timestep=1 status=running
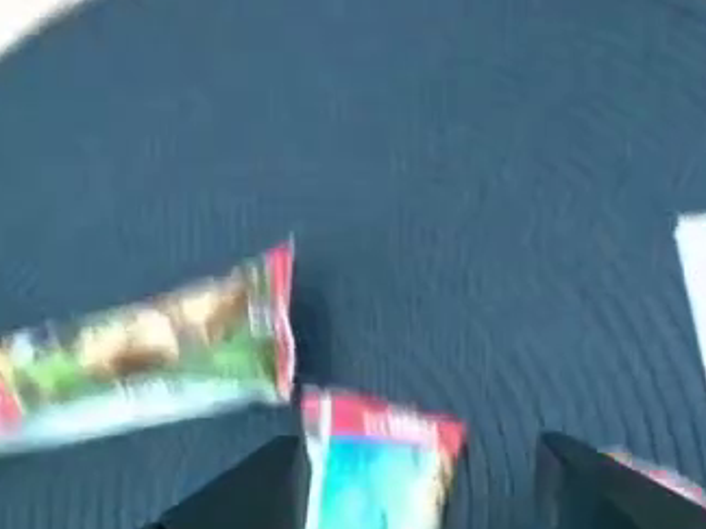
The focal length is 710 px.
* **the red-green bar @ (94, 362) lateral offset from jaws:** 82 mm left
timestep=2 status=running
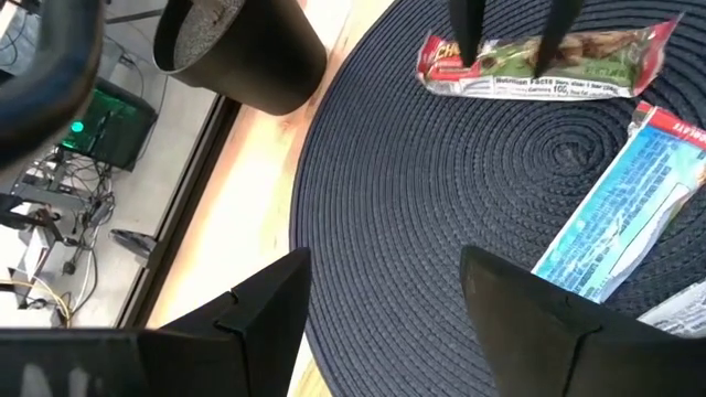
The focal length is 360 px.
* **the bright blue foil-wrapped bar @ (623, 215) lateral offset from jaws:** 101 mm right
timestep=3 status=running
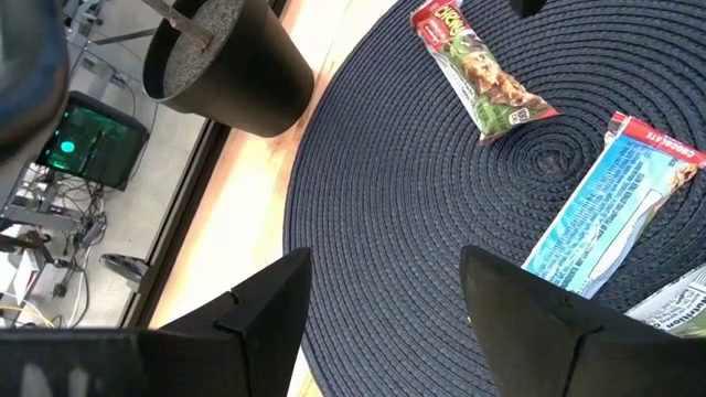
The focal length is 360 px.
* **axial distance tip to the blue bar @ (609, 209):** 45 mm
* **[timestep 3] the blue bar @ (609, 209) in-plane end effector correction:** 98 mm right, then 0 mm up
